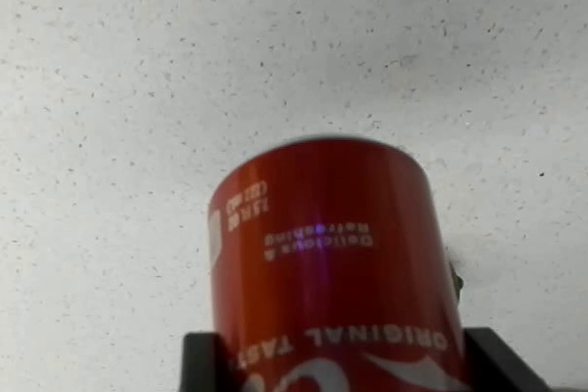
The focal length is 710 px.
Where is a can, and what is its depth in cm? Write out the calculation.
Location: (325, 251)
Edges: (226, 361), (458, 317)
Size in pixels = sqrt((458 - 226)^2 + (361 - 317)^2) = 236 px
True size ≈ 5.0 cm
Depth = focal length * true size / size in pixels = 710 * 5.0 / 236 = 15.0 cm
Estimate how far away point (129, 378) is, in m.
0.60
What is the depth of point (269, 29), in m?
0.38
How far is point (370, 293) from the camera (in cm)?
14.3
